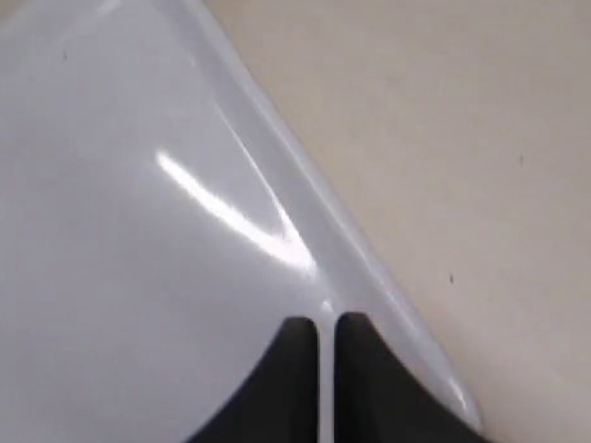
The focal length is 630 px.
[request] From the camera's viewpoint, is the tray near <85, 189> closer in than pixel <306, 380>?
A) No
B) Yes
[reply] A
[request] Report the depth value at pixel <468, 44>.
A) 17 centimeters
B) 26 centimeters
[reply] B
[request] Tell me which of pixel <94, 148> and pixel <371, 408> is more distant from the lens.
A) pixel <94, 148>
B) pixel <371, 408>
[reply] A
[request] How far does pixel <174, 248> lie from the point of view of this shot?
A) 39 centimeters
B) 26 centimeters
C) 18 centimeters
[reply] B
